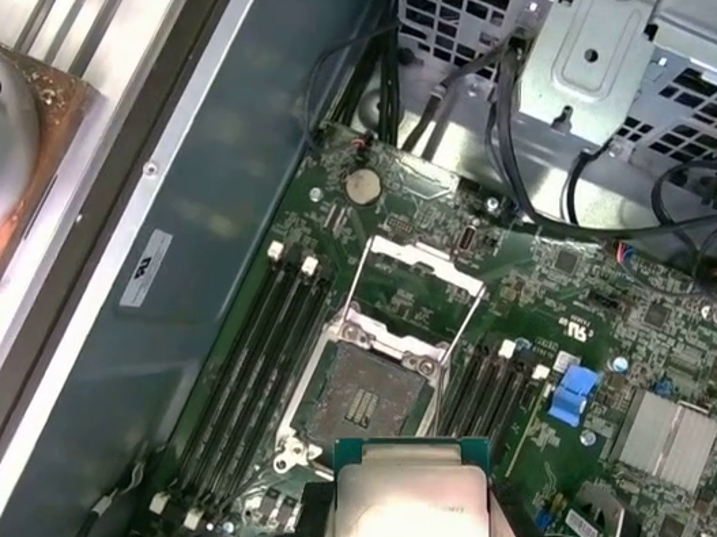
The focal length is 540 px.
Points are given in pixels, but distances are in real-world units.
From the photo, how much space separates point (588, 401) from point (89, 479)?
0.251m

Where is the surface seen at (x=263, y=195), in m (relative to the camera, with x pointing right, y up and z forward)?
(-0.050, 0.038, 0.288)

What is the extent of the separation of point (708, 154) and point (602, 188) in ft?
0.188

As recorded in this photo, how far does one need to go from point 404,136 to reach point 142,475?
245mm

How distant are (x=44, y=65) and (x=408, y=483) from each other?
34.3cm

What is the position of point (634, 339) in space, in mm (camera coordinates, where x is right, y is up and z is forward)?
(155, -40, 294)

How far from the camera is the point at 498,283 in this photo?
0.303m

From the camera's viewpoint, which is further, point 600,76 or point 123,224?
point 600,76

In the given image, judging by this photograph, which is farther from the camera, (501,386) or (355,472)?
(501,386)

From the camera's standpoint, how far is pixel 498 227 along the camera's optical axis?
0.307 m

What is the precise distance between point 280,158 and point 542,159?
0.157m

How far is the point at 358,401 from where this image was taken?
0.295 m

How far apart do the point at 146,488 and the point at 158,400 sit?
0.063 m

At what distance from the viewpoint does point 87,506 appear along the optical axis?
242 millimetres

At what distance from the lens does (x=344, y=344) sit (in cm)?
29.9

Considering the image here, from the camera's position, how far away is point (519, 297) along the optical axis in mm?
301

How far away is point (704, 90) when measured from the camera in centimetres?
24.6

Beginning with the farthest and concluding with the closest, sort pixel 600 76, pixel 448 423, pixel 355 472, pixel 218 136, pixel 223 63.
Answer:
pixel 448 423 > pixel 600 76 > pixel 218 136 > pixel 223 63 > pixel 355 472

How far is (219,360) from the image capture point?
0.998ft

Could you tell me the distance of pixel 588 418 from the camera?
0.951ft

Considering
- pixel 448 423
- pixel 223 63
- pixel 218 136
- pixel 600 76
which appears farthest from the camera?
pixel 448 423

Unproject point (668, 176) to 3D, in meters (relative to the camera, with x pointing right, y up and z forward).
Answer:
(0.189, 0.056, 0.321)
